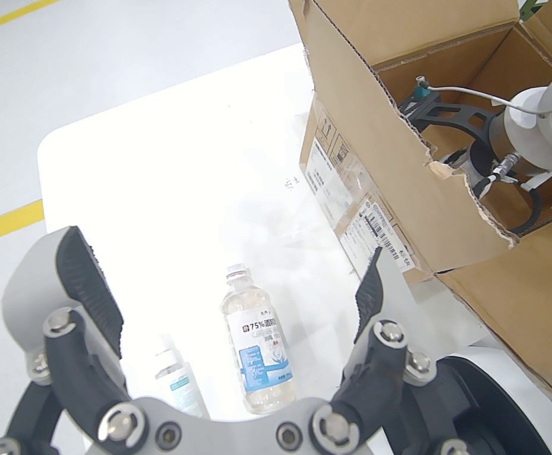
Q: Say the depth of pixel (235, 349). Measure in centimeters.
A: Pixel (235, 349) sits about 33.6cm away.
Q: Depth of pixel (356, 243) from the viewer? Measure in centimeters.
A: That's 39.0cm.
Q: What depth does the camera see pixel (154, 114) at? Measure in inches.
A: Close to 20.1in.
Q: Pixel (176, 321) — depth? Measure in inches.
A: It's 15.3in away.
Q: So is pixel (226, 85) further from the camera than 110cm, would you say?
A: no
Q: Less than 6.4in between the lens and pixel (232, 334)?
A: no
